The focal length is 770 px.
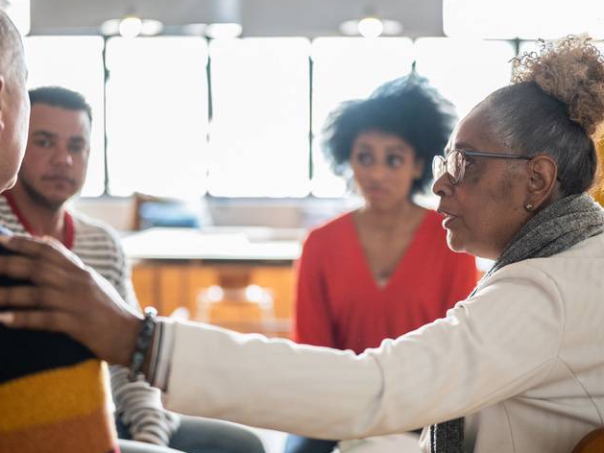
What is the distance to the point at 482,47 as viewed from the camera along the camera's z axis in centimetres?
802

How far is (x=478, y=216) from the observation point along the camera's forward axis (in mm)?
1330

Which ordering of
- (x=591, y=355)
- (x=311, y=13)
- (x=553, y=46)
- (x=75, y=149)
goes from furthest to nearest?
1. (x=311, y=13)
2. (x=75, y=149)
3. (x=553, y=46)
4. (x=591, y=355)

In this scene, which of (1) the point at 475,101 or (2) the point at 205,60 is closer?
(1) the point at 475,101

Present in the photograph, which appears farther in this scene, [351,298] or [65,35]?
[65,35]

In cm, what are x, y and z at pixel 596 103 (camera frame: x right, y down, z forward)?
(49, -21, 128)

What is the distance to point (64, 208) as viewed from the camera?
2.07 meters

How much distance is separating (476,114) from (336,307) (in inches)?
42.4

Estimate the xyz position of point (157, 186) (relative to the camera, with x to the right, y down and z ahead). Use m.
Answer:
(-1.58, -0.44, 8.45)

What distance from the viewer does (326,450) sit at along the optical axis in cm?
192

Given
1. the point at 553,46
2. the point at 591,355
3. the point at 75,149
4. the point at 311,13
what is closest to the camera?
the point at 591,355

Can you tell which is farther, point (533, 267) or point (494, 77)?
point (494, 77)

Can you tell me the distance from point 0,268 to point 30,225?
1181 millimetres

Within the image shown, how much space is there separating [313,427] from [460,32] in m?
7.58

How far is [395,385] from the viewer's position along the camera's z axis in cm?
100

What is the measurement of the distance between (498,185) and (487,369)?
0.38 meters

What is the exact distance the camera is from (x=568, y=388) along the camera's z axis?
1.12 meters

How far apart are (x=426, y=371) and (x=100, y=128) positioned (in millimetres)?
7780

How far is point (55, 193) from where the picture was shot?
1969 mm

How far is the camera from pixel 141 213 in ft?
23.9

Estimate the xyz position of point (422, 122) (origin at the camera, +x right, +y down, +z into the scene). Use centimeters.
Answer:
(39, -34, 248)

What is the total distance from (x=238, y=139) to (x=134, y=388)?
21.5ft

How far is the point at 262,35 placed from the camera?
26.5 ft
